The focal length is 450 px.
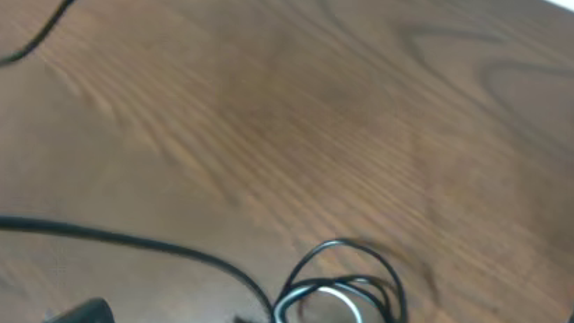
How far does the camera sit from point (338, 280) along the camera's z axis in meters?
0.38

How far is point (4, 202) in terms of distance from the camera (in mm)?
500

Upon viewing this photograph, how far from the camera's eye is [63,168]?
49.9 centimetres

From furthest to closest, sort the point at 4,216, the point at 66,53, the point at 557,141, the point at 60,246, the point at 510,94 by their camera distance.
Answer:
the point at 66,53
the point at 4,216
the point at 60,246
the point at 510,94
the point at 557,141

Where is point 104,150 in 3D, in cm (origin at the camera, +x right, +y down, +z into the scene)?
(-18.9, -1.1, 49.5)

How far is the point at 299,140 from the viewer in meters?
0.44

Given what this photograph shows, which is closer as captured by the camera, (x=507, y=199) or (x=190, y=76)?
(x=507, y=199)

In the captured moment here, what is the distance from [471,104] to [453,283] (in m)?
0.17

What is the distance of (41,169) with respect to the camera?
19.88 inches

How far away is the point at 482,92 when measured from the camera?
0.41m

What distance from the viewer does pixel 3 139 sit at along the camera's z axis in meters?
0.53

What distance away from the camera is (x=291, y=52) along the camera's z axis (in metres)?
0.49

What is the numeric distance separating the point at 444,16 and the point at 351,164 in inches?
7.41

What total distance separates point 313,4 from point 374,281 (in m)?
0.31

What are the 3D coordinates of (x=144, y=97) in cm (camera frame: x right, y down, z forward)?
(-15.2, -6.9, 51.0)

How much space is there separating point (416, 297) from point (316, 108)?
0.20 metres

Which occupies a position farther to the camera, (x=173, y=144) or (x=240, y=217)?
(x=173, y=144)

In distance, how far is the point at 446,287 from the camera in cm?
35.6

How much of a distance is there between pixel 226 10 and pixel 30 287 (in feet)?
1.15

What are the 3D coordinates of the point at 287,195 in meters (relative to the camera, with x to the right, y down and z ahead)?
(0.001, 0.031, 0.423)

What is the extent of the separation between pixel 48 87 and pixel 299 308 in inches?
15.37

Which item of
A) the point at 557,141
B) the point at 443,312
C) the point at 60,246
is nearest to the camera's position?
the point at 443,312

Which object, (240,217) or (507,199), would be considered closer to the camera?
(507,199)
